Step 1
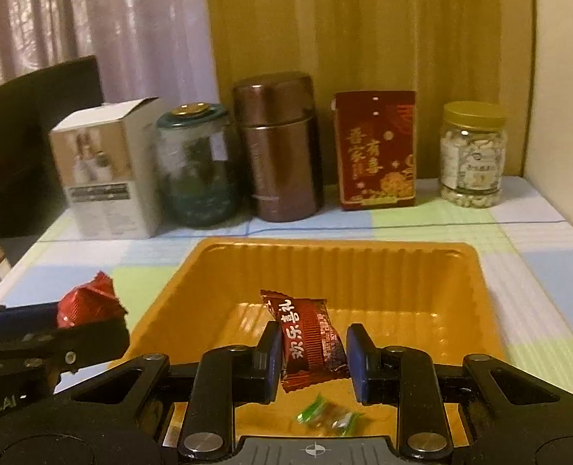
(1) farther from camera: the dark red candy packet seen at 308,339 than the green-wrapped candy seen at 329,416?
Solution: No
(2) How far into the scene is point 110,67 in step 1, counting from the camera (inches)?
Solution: 52.4 in
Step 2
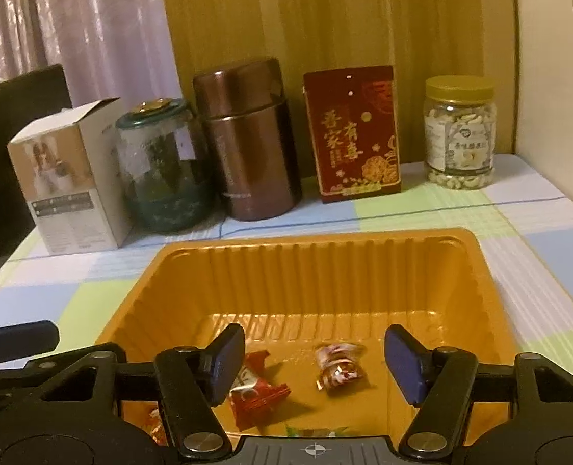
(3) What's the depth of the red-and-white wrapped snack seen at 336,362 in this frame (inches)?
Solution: 9.9 in
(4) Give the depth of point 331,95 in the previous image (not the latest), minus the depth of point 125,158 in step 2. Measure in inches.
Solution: 3.5 in
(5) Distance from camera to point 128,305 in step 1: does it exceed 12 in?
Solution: Yes
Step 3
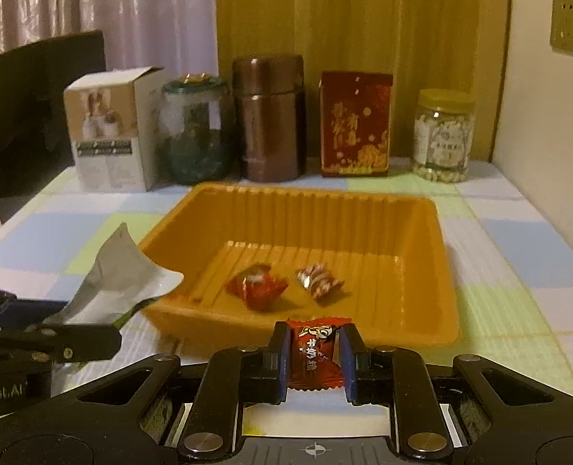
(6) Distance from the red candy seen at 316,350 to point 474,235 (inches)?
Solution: 15.2 in
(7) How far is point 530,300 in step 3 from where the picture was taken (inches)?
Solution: 12.8 in
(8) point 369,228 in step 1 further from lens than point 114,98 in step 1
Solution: No
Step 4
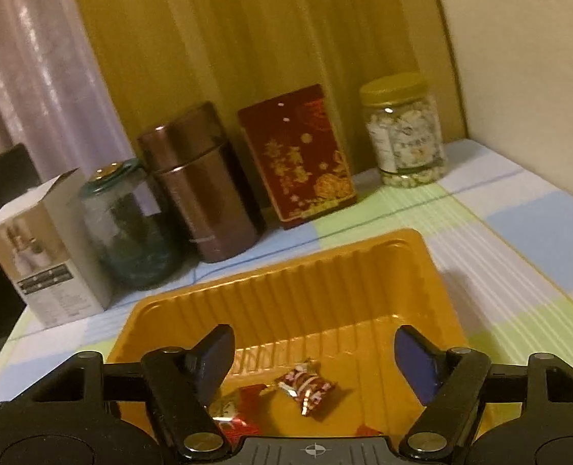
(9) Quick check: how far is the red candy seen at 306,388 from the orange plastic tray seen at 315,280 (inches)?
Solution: 3.5 in
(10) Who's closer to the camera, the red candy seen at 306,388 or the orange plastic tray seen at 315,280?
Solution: The red candy
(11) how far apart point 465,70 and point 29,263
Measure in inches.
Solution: 27.0 in
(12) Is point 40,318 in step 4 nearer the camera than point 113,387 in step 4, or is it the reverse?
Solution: Point 113,387 in step 4
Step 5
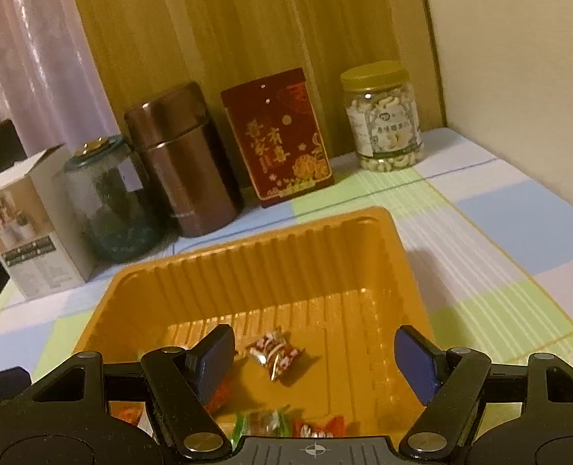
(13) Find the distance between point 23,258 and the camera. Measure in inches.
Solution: 18.1 in
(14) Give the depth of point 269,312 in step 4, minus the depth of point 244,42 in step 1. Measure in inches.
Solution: -7.2 in
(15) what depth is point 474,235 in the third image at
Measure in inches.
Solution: 17.2 in
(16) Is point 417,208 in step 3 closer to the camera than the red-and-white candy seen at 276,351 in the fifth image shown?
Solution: No
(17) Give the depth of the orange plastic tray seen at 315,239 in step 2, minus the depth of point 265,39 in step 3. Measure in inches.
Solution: -10.4 in
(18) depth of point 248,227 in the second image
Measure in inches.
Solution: 18.6 in
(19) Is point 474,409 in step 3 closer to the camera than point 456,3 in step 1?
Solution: Yes
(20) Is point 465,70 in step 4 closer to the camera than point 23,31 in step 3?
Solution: Yes
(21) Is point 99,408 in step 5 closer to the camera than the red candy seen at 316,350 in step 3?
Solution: Yes
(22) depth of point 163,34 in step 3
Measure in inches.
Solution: 51.6 in
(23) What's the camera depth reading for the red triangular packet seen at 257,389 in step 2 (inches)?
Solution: 8.8 in
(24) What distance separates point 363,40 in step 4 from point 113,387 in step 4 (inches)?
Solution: 20.8 in
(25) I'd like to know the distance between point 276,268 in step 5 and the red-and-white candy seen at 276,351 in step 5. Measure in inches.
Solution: 3.1 in
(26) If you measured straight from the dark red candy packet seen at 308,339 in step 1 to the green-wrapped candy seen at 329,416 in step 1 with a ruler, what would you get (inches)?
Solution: 5.9 in
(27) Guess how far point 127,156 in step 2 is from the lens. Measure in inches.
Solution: 17.3 in
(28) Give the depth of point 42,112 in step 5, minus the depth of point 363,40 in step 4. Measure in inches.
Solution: 29.1 in
